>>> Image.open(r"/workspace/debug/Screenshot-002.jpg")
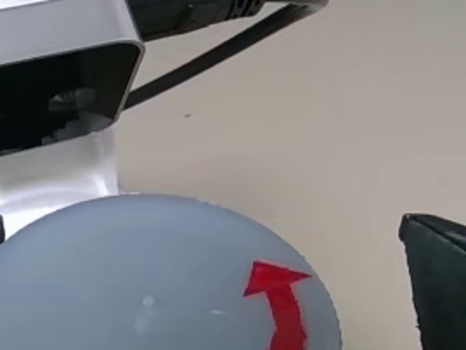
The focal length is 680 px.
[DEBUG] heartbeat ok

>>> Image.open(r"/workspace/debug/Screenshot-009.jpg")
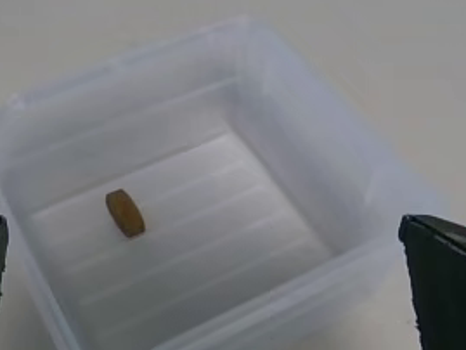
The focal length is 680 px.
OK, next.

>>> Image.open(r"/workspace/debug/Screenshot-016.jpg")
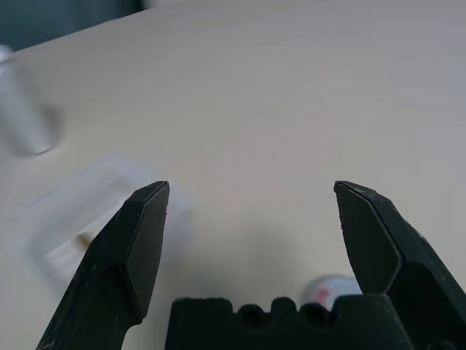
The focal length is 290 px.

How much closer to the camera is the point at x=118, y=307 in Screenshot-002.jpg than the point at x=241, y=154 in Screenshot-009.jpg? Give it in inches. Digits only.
5.7
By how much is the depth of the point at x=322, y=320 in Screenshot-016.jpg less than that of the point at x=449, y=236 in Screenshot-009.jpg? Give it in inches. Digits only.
2.1
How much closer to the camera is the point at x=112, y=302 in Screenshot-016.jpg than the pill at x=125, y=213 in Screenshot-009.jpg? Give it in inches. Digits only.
5.3
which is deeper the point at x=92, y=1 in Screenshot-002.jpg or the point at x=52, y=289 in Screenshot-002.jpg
point at x=92, y=1 in Screenshot-002.jpg
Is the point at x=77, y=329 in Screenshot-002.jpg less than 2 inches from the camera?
no
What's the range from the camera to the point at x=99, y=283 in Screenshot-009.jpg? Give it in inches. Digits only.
7.9
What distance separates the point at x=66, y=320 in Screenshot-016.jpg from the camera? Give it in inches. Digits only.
2.4
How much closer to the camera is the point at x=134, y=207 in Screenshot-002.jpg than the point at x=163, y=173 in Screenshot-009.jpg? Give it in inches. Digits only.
4.7
